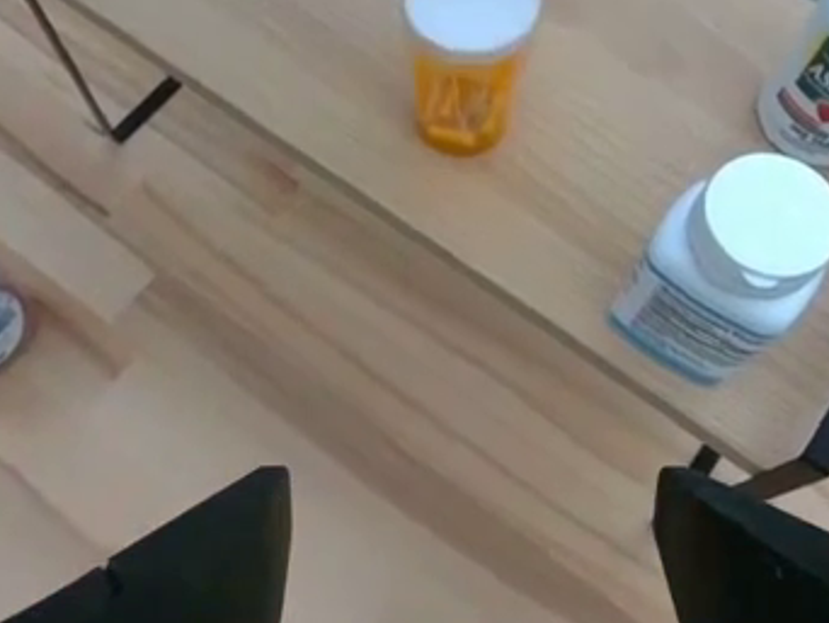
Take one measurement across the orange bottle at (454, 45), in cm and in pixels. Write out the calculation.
Physical size ≈ 3.9 cm
Opposite edges: (412, 33), (521, 65)
Apparent size = √((521 - 412)² + (65 - 33)²) = 114 px
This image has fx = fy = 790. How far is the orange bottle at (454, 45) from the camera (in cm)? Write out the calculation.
Depth = focal length · physical size / apparent size = 790 · 3.9 / 114 = 27.0 cm
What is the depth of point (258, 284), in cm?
46.3
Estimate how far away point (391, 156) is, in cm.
32.1
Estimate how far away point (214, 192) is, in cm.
48.3
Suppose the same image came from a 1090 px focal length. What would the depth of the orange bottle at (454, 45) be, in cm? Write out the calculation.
Depth = focal length · physical size / apparent size = 1090 · 3.9 / 114 = 37.3 cm
